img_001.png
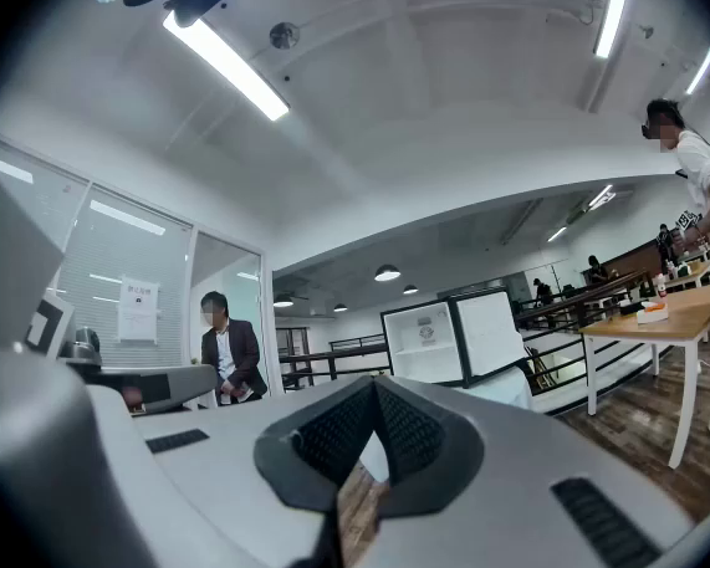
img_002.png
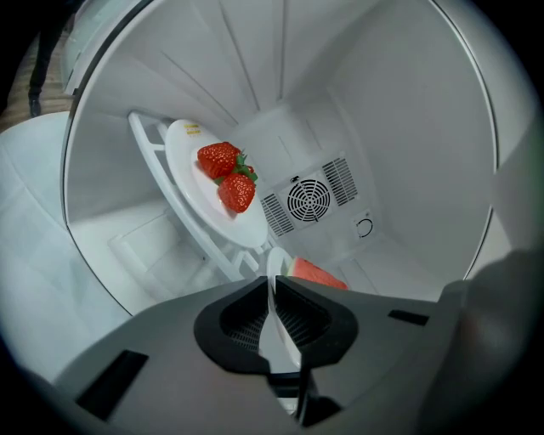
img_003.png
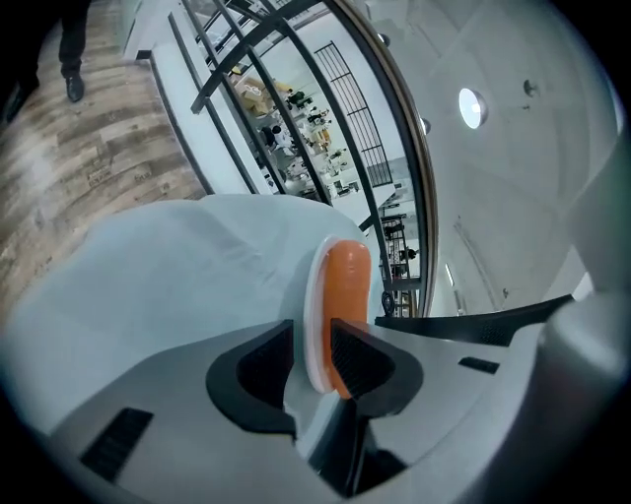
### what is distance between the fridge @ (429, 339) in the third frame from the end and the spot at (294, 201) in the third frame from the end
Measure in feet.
8.3 ft

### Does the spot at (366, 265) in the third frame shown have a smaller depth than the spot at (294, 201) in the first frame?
yes

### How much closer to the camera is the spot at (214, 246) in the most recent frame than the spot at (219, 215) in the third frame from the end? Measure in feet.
6.0 ft

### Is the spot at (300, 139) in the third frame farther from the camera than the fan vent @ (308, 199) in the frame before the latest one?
yes

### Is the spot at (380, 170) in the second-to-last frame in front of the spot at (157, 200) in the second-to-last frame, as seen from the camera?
yes

